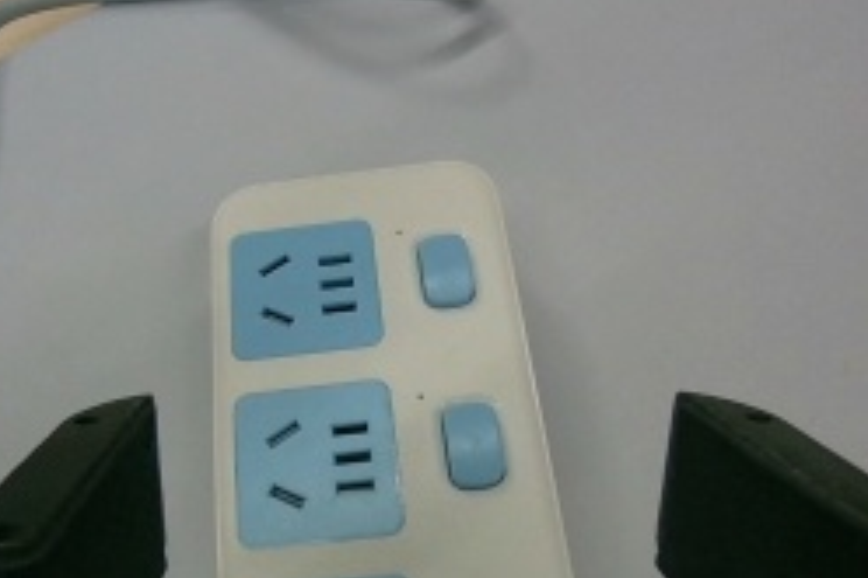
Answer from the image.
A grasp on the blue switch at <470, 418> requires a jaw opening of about 1.2 centimetres.
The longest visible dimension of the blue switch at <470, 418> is 1.8 centimetres.
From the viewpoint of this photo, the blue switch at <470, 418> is 16.1 centimetres away.
